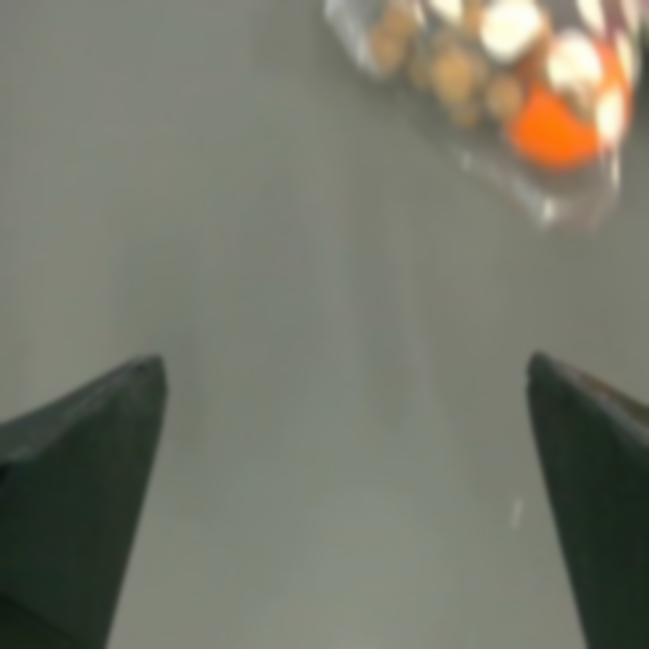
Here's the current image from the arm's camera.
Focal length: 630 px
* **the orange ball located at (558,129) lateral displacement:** right: 0.118 m
